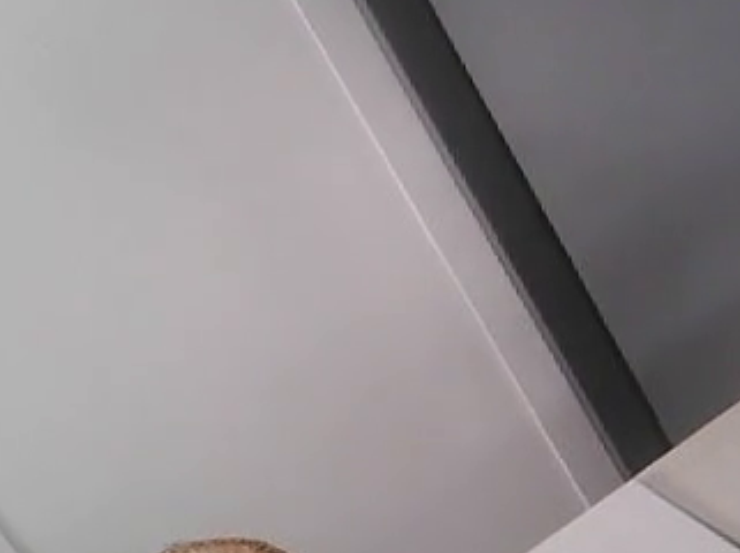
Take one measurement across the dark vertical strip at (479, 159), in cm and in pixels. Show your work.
True size ~ 6.3 cm
Opposite edges: (454, 174), (506, 145)
Apparent size = sqrt((506 - 454)**2 + (174 - 145)**2) = 60 px
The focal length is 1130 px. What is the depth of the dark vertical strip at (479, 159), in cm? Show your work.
Distance from the camera = focal length * true size / apparent size = 1130 * 6.3 / 60 = 118.7 cm
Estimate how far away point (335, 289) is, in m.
1.229
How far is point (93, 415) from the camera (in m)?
1.218
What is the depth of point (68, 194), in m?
1.146
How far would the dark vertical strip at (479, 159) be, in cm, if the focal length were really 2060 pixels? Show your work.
Distance from the camera = focal length * true size / apparent size = 2060 * 6.3 / 60 = 216.3 cm
